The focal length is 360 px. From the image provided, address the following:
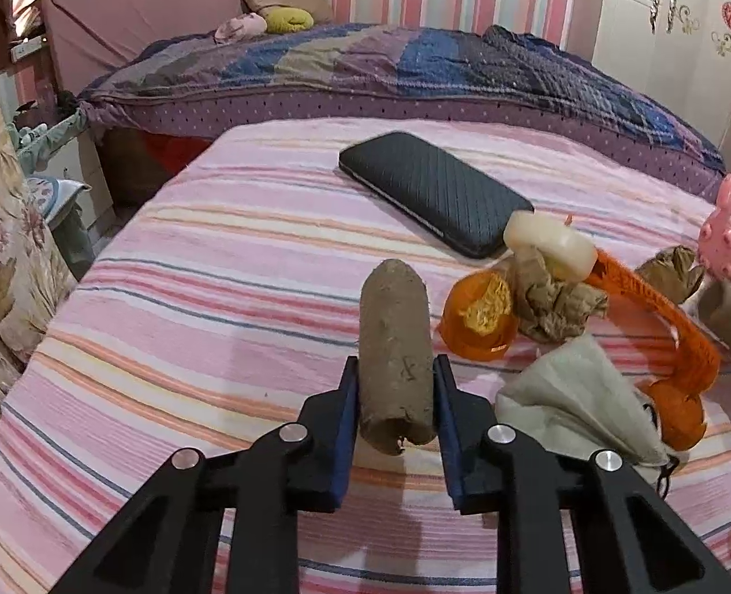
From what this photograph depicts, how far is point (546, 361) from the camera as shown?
142 mm

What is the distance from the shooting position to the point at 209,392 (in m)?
0.152

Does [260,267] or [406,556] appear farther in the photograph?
[260,267]

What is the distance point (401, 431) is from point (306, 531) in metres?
0.063

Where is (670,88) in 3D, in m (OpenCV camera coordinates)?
(1.887, -1.297, 1.311)

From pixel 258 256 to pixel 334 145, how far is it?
0.162m

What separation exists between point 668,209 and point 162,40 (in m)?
1.826

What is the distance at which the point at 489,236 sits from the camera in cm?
22.3

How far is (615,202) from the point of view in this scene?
10.53 inches

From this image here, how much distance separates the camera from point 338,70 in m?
0.716

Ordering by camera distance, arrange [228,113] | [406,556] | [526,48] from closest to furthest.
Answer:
1. [406,556]
2. [228,113]
3. [526,48]

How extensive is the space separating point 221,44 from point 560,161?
4.565ft

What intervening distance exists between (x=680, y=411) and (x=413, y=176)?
23.7 cm

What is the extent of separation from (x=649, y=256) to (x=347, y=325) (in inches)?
9.85

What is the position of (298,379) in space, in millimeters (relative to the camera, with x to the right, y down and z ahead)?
(-31, 38, 160)

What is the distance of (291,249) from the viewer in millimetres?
220

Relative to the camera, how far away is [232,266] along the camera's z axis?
0.680ft

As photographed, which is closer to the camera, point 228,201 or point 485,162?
point 228,201

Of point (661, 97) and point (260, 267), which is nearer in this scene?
point (260, 267)

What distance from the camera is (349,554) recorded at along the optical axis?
0.106m

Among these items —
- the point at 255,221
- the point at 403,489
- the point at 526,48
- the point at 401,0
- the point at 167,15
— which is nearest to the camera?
the point at 403,489

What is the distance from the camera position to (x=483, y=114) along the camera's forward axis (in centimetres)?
67.7

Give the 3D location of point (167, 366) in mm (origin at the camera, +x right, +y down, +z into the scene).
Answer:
(-101, 36, 158)
